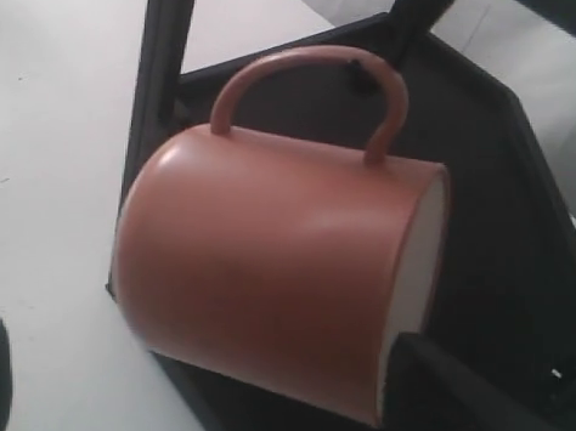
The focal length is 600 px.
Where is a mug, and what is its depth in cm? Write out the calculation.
Position in the image: (275, 261)
Edge pixels: (235, 378), (347, 48)
Apparent size = √((347 − 235)² + (378 − 48)²) = 348 px
Actual size ≈ 10.7 cm
Distance = focal length × actual size / apparent size = 600 × 10.7 / 348 = 18.4 cm
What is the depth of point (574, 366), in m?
0.25
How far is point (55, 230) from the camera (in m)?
0.46
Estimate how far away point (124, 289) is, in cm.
19.6
